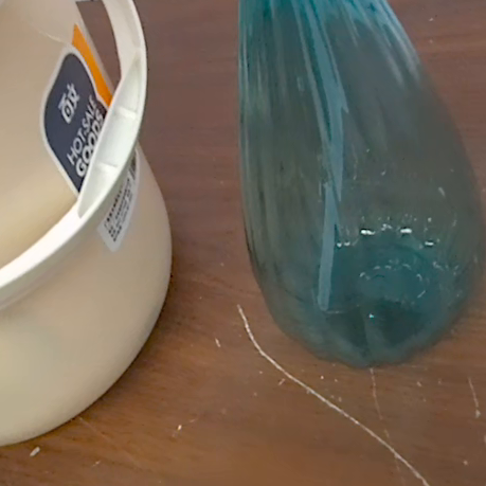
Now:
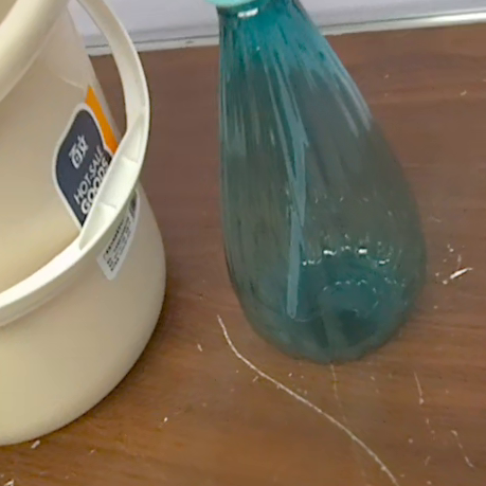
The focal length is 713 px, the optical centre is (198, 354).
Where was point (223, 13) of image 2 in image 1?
out of view
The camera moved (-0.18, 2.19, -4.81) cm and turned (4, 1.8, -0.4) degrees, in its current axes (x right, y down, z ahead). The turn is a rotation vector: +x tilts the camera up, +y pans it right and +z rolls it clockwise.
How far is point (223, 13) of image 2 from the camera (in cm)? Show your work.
In image 1: out of view, so can't triangulate
Estimated depth ≈ 25.0 cm
